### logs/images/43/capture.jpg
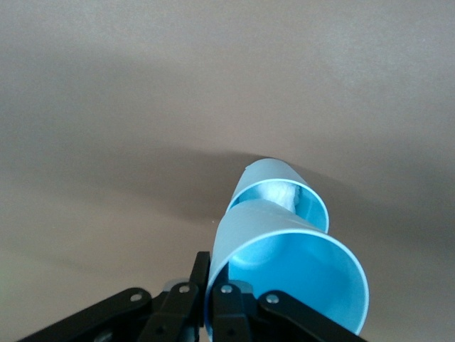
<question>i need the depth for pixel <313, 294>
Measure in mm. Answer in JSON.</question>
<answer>{"estimate_mm": 165}</answer>
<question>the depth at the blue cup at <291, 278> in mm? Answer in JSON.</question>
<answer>{"estimate_mm": 186}</answer>
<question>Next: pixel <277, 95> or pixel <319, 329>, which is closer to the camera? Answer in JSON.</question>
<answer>{"estimate": "pixel <319, 329>"}</answer>
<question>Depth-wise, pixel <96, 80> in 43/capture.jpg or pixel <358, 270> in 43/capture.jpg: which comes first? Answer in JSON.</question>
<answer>{"estimate": "pixel <358, 270> in 43/capture.jpg"}</answer>
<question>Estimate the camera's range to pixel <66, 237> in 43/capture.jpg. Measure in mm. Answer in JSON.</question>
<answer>{"estimate_mm": 315}</answer>
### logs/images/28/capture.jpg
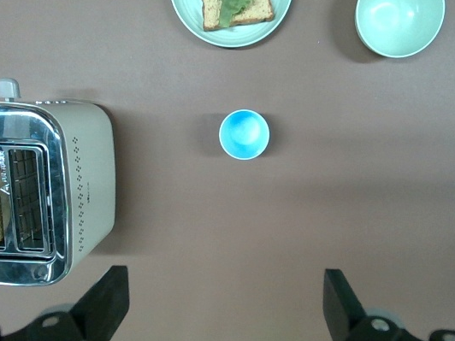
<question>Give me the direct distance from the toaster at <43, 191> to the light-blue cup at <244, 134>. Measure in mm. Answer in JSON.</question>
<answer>{"estimate_mm": 313}</answer>
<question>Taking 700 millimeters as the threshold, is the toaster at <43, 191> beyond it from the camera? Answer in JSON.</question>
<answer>{"estimate": false}</answer>
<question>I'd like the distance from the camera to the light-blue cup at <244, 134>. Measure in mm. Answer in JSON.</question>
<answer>{"estimate_mm": 576}</answer>
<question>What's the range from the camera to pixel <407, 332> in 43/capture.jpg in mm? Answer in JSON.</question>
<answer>{"estimate_mm": 330}</answer>
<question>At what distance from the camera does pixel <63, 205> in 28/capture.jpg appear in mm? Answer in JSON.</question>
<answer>{"estimate_mm": 444}</answer>
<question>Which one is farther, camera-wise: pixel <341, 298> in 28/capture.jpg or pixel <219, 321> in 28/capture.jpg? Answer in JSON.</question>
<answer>{"estimate": "pixel <219, 321> in 28/capture.jpg"}</answer>
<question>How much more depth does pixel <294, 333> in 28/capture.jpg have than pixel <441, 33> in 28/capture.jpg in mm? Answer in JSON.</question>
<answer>{"estimate_mm": 136}</answer>
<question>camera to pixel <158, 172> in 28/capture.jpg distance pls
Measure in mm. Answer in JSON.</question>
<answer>{"estimate_mm": 612}</answer>
